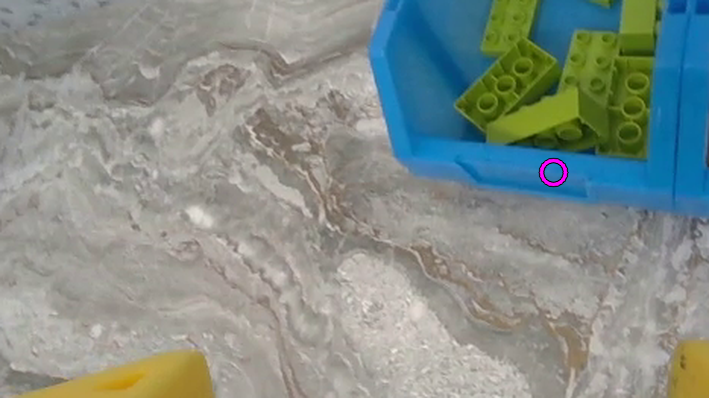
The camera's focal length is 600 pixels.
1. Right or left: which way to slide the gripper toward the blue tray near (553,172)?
Right
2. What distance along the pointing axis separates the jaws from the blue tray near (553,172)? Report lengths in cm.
20.2 centimetres
